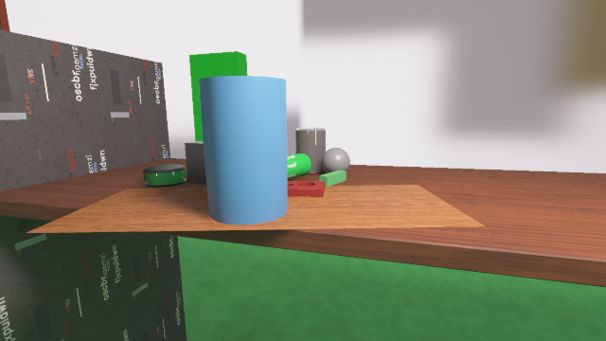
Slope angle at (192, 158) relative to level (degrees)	90
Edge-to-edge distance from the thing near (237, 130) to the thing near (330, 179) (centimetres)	14.3
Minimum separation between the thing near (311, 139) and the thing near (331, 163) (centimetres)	0.8
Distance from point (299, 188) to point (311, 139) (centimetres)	21.2
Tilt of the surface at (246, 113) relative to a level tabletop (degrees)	90
